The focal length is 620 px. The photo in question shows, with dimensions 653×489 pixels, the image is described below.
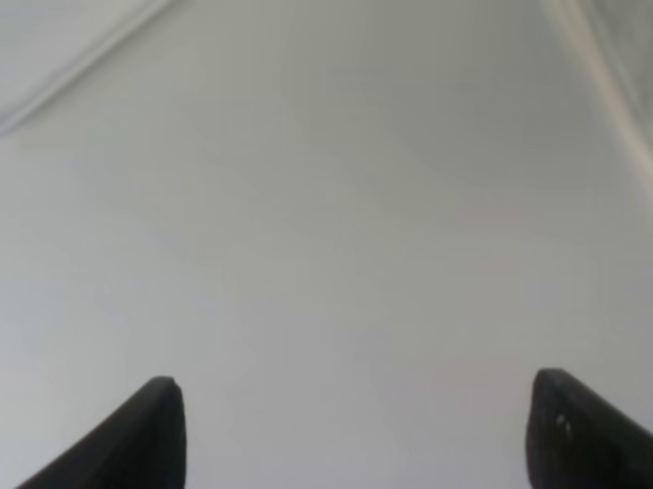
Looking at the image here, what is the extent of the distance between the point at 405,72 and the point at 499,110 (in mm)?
39

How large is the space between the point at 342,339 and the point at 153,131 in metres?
0.099

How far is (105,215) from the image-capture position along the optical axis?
0.698 feet

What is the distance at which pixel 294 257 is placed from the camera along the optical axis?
22.6cm

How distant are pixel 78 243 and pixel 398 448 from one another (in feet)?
0.445

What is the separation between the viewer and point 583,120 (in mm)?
240

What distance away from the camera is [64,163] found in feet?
0.687

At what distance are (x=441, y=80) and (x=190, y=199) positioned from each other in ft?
0.328

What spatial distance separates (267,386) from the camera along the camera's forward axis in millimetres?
223

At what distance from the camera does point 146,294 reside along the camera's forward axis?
21.7 centimetres

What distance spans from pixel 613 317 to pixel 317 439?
0.122 m

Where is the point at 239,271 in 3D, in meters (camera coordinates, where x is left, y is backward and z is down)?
(0.031, -0.223, 0.011)

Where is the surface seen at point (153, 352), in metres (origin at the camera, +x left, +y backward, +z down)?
(0.060, -0.218, 0.039)

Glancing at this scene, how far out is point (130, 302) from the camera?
0.216 metres

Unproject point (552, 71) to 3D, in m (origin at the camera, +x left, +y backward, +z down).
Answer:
(-0.085, -0.235, -0.064)

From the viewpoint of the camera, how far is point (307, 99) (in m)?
0.219

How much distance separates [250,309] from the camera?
223 millimetres

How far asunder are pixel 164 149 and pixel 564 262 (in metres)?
0.153
